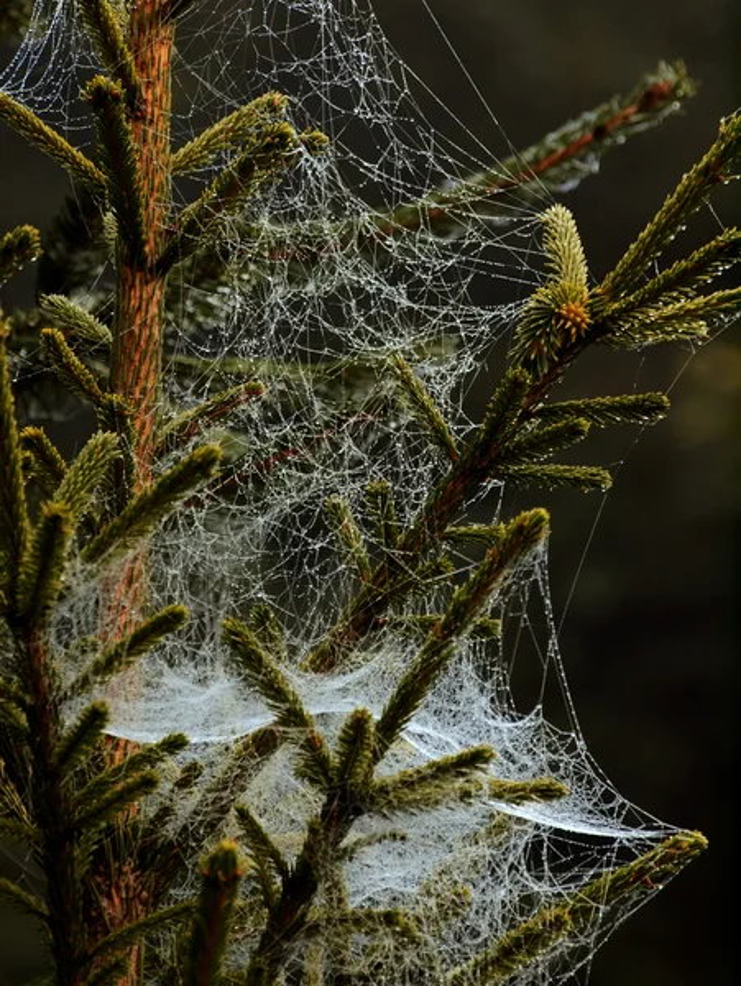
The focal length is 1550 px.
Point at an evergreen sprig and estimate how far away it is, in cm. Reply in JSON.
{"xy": [459, 625], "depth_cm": 79.0}
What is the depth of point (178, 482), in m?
0.735
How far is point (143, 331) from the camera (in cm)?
98.9
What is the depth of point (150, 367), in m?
0.994
